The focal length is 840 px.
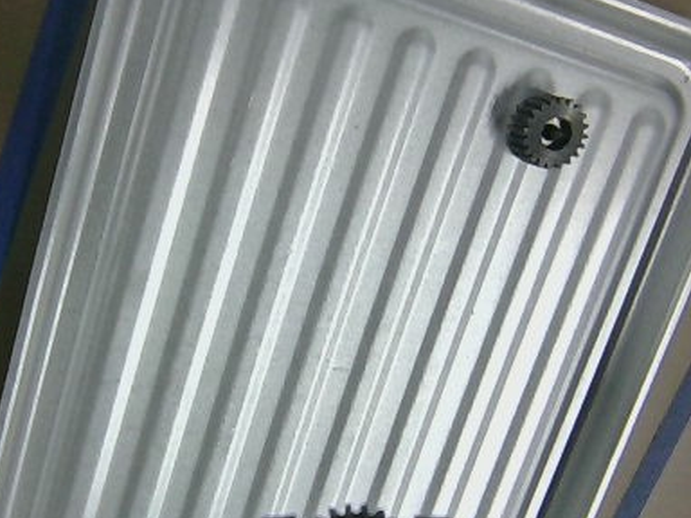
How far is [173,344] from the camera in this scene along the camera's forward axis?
0.255 m

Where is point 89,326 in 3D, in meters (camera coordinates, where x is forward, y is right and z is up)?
(0.248, -0.077, -0.020)

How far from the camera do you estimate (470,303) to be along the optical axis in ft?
0.898

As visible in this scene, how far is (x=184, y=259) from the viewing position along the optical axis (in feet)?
0.817

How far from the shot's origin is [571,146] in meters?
0.255

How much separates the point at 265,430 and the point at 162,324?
49 millimetres

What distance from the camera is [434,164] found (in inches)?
10.21

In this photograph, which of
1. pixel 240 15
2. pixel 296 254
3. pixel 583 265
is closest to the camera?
pixel 240 15

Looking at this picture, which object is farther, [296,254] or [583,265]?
[583,265]

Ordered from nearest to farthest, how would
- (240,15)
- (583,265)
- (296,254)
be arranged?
(240,15) → (296,254) → (583,265)

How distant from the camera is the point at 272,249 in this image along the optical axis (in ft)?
0.835

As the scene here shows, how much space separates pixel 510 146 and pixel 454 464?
0.109 metres

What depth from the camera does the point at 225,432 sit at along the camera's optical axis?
0.265 meters

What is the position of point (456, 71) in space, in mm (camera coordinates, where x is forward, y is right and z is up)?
(254, 33, 56)

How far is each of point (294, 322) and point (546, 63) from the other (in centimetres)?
11.1

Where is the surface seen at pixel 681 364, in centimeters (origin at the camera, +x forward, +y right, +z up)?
(30.1, 11.7, -3.7)

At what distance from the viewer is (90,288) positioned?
244 millimetres

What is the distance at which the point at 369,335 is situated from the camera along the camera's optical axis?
268 millimetres

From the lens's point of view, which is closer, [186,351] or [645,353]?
[186,351]

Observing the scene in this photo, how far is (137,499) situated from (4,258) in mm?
88

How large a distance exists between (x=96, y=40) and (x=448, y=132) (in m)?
0.106

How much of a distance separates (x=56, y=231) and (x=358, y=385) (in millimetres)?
106

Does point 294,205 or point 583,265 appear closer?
point 294,205
